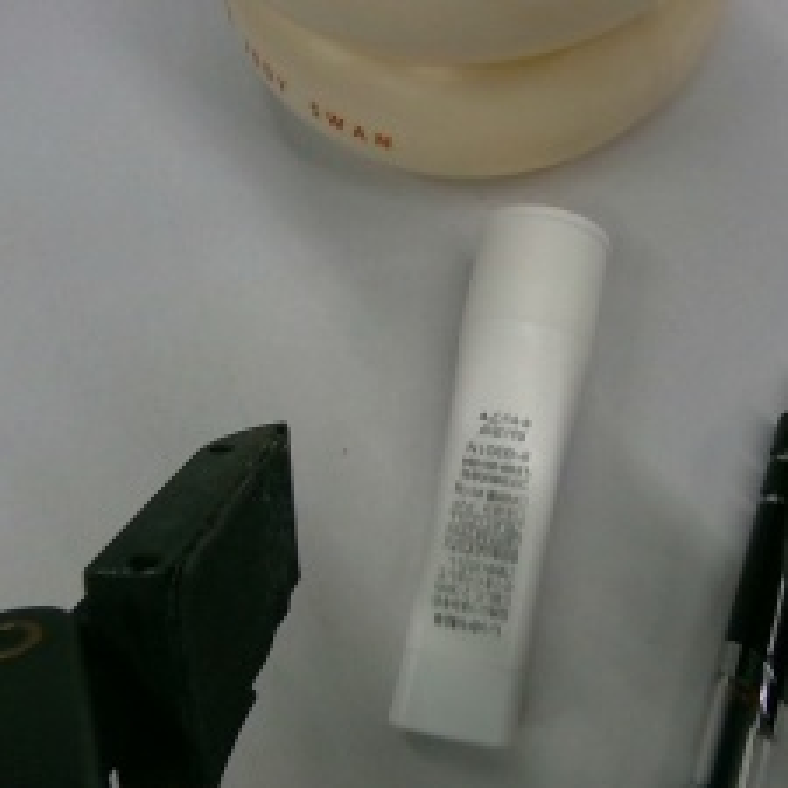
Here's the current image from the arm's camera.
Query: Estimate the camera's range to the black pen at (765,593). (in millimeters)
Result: 128 mm.
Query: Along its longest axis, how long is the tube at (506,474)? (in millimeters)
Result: 88 mm.
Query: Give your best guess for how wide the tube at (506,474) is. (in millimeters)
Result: 19 mm.
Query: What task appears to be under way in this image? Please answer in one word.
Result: Grasping
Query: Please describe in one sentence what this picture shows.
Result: The picture shows a white tube with dark printed text lying on a pale surface, with a rounded cream-coloured object bearing red lettering above it, a black pen-like object at the right edge, and a black gripper finger at the lower left.
